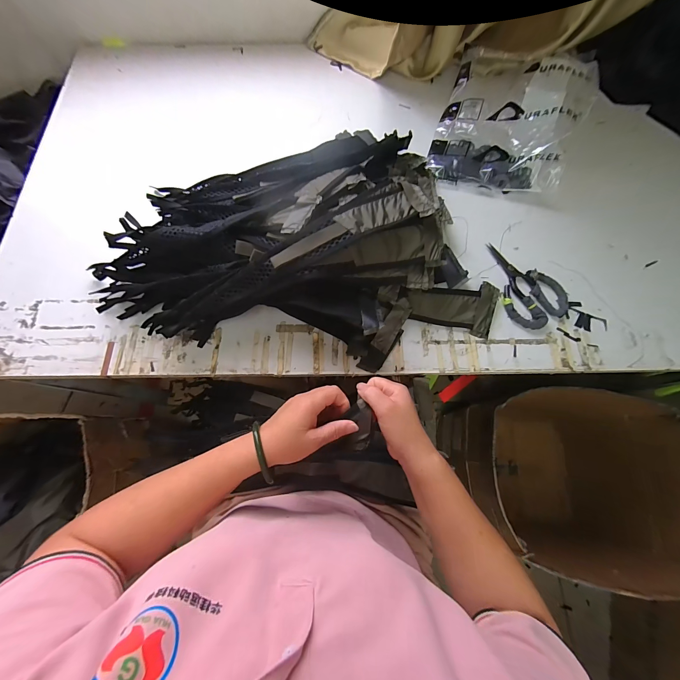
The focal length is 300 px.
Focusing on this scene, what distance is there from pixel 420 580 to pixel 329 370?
1.007ft

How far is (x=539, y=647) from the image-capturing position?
0.804 feet

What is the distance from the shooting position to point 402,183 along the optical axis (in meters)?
0.501

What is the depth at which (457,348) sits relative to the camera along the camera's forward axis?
525 millimetres

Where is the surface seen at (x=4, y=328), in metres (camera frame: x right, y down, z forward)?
(-0.607, -0.021, 0.537)

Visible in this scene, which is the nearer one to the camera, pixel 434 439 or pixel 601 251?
pixel 601 251

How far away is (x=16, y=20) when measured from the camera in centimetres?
75.1

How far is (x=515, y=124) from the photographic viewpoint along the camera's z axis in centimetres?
58.7

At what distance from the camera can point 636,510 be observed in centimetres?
79.2

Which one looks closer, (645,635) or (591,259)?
(591,259)

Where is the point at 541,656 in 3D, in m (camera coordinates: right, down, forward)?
(0.160, 0.251, 0.235)

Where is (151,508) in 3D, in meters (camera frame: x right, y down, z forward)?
(-0.190, 0.170, 0.299)

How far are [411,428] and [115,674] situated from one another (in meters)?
0.294

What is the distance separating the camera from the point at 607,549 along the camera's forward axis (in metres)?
0.799

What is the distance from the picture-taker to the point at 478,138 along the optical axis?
633 millimetres

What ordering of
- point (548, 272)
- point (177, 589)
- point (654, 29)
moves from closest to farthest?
point (177, 589)
point (548, 272)
point (654, 29)

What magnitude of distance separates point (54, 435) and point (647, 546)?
1.739m

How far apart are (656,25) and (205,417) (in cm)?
124.8

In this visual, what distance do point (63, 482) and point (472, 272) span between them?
1.197 m

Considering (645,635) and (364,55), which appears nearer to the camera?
(364,55)

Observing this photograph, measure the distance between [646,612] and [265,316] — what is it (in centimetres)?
136.6

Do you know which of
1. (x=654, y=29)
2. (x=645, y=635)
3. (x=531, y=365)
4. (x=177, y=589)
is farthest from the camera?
(x=645, y=635)

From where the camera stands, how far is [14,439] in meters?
0.947
